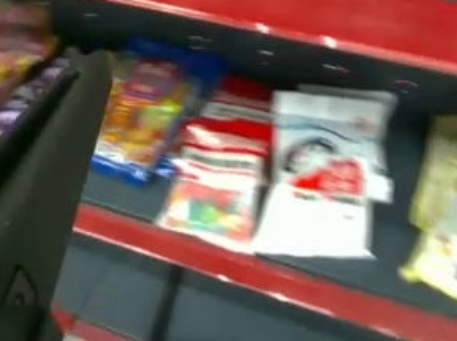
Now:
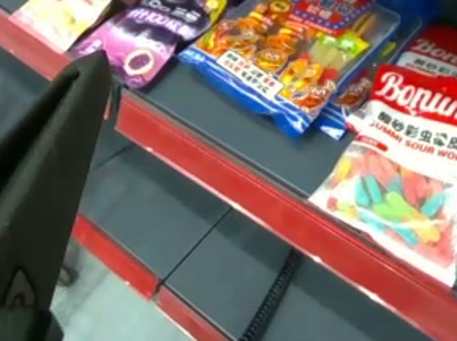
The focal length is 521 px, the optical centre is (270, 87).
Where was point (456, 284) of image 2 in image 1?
[255, 252]
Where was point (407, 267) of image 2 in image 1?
[225, 250]
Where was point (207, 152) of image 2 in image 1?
[82, 209]
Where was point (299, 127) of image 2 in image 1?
[141, 177]
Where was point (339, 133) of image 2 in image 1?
[170, 173]
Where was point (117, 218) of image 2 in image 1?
hidden
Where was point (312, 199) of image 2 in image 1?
[156, 222]
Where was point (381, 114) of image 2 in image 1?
[192, 155]
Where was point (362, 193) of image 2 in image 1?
[189, 210]
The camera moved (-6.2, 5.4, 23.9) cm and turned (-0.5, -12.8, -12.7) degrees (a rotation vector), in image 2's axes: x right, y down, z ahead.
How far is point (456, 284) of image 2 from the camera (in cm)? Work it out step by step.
In image 1: (255, 252)
Lens distortion: small
Without the rotation = (255, 252) rotated by (0.5, 12.8, 12.7) degrees = (335, 254)
Shift in x = 335 - 456 = -121 px
Pixels from centre = 335 - 270 = 65 px
Depth = (focal length × move right - pixels from centre × move ahead) / shift = (521 × (-6.2) - 65 × 23.9) / (-121) = (-3230.2 - 1553.5) / (-121) = -4783.7 / (-121) = 39.5 cm
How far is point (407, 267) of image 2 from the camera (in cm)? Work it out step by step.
In image 1: (225, 250)
Lens distortion: small
Without the rotation = (225, 250) rotated by (0.5, 12.8, 12.7) degrees = (307, 244)
Shift in x = 307 - 407 = -100 px
Pixels from centre = 307 - 270 = 37 px
Depth = (focal length × move right - pixels from centre × move ahead) / shift = (521 × (-6.2) - 37 × 23.9) / (-100) = (-3230.2 - 884.3) / (-100) = -4114.5 / (-100) = 41.1 cm
